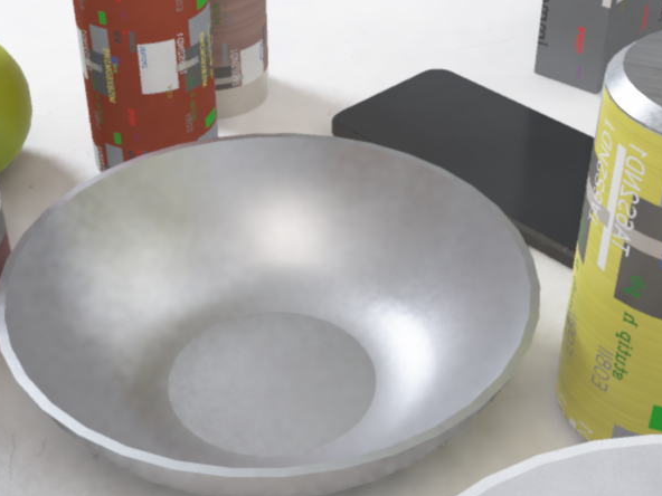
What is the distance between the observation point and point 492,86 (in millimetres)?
548

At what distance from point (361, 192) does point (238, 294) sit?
2.27 inches

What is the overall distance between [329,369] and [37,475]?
0.10 metres

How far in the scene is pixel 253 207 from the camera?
42.2 centimetres

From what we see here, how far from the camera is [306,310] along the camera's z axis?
410 millimetres

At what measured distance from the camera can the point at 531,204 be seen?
455 mm

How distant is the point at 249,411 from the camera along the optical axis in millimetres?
370

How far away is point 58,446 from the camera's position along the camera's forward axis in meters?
0.36

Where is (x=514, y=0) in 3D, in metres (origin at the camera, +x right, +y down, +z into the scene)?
(0.099, -0.134, 0.624)

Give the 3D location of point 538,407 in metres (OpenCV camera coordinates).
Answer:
(0.068, 0.052, 0.378)

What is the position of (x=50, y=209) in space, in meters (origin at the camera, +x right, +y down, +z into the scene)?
(-0.093, -0.013, 0.382)

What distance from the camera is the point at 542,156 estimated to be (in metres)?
0.48

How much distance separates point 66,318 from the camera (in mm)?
374

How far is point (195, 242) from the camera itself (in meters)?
0.42
